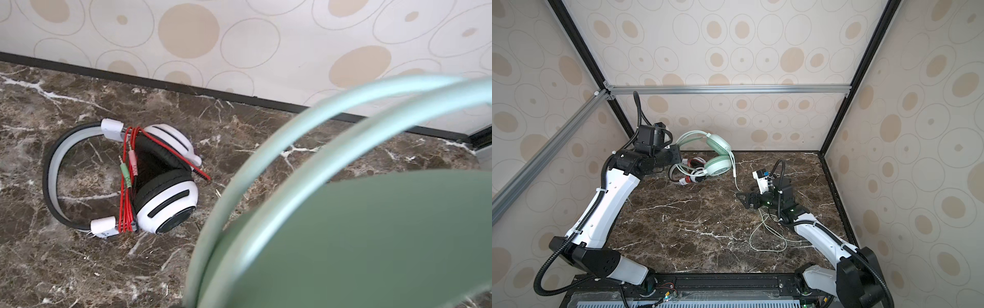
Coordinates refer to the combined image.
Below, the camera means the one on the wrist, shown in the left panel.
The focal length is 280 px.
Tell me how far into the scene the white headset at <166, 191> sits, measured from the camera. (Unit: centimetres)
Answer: The depth is 34.4 cm.
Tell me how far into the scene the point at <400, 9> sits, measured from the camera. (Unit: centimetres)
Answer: The depth is 48.6 cm.
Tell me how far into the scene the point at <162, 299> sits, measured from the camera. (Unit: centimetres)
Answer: The depth is 37.9 cm.
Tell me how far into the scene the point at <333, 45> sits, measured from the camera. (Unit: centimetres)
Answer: The depth is 53.7 cm.
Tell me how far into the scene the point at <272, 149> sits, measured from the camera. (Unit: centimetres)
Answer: The depth is 9.7 cm.
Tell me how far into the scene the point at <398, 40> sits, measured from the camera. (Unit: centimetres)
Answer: The depth is 53.9 cm.
